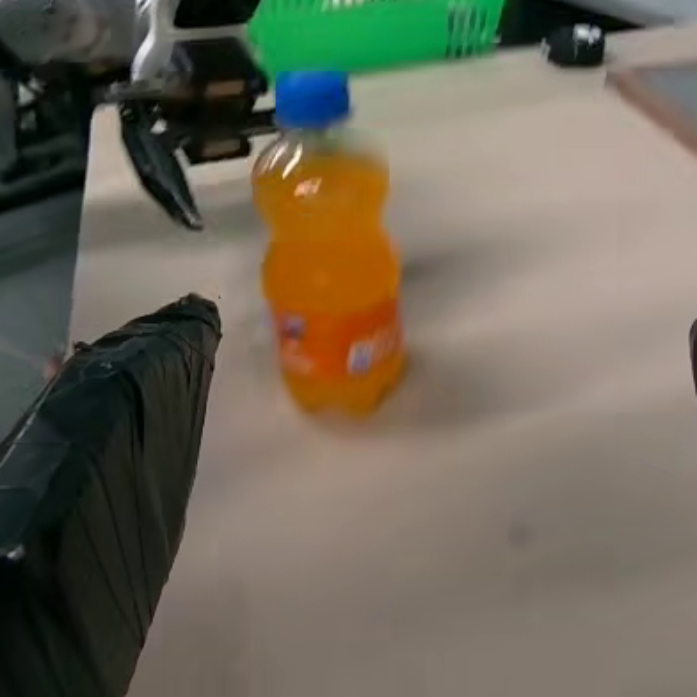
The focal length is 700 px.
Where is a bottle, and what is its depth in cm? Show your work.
Position in the image: (320, 182)
Edges: (311, 71), (344, 411)
Span in the image = sqrt((344 - 311)^2 + (411 - 71)^2) = 342 px
Actual span ≈ 13.8 cm
Distance = focal length * actual span / span in the image = 700 * 13.8 / 342 = 28.2 cm
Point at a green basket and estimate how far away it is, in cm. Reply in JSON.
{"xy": [386, 4], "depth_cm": 66.4}
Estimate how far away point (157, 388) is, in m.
0.077
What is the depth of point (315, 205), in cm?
25.9
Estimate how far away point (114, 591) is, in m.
0.066
